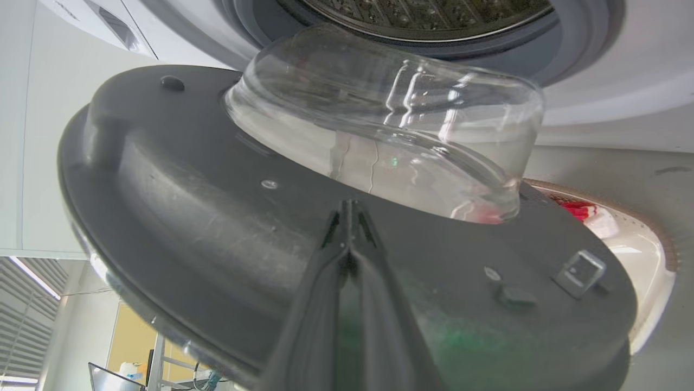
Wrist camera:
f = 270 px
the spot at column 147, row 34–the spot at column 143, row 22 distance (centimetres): 4
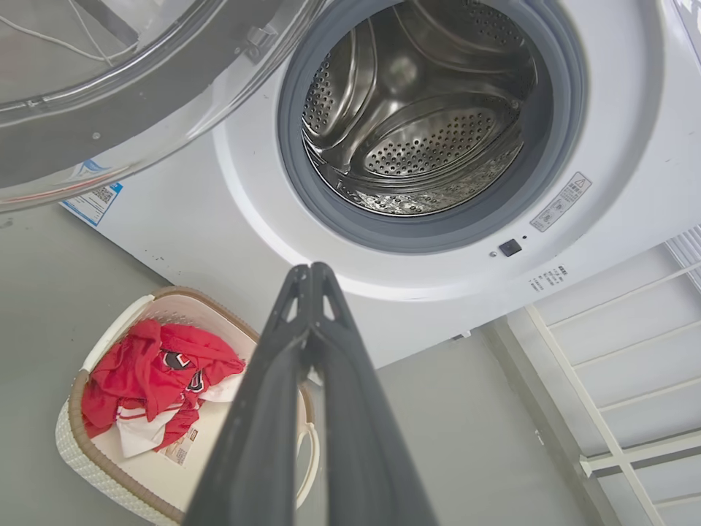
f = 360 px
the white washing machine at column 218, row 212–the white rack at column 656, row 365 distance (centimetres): 189
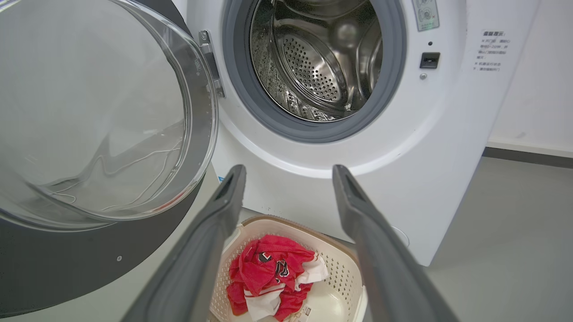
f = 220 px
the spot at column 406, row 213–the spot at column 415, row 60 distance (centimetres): 30
